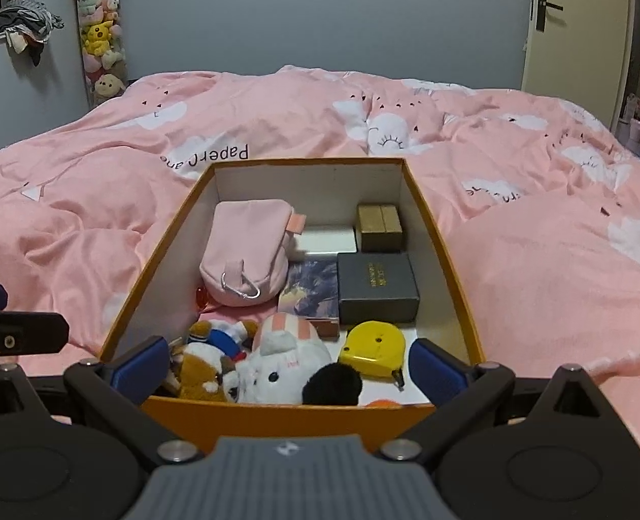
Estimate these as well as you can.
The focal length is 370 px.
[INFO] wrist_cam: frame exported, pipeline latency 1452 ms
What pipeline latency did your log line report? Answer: 1452 ms
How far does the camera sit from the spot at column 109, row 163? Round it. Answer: 21 in.
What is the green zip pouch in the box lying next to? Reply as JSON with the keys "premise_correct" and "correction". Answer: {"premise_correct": false, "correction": "The pouch in the box is pink, not green."}
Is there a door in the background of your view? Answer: Yes, at the upper right.
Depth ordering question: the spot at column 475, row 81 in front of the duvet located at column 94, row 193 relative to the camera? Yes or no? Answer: No.
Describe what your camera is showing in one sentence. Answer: An open box holding soft toys, a pouch, small boxes and a yellow item sits on a bed with patterned bedding, with gripper jaws in the foreground.
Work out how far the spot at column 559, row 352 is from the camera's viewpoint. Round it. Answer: 8 in.
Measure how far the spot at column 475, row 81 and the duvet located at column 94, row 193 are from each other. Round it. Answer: 81 in.
